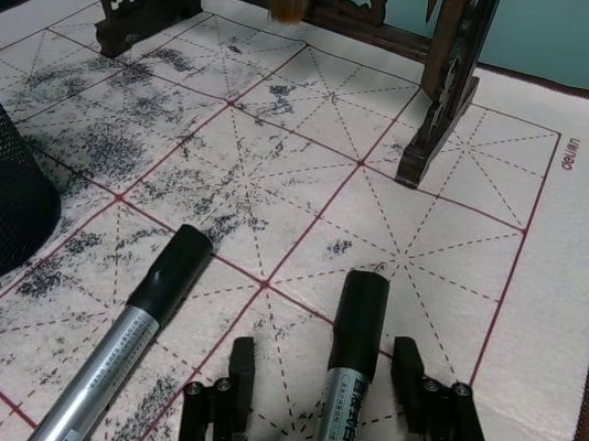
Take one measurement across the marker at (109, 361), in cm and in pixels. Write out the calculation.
Physical span: about 1.6 cm
Edge pixels: (94, 351), (127, 375)
Apparent span = sqrt((127 - 94)^2 + (375 - 351)^2) = 41 px
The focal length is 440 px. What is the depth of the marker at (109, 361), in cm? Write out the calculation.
Distance = focal length * physical span / apparent span = 440 * 1.6 / 41 = 17.2 cm
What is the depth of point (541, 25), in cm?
30.2
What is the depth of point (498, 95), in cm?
30.7
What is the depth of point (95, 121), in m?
0.278
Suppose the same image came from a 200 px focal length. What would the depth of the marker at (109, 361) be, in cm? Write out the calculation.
Distance = focal length * physical span / apparent span = 200 * 1.6 / 41 = 7.8 cm
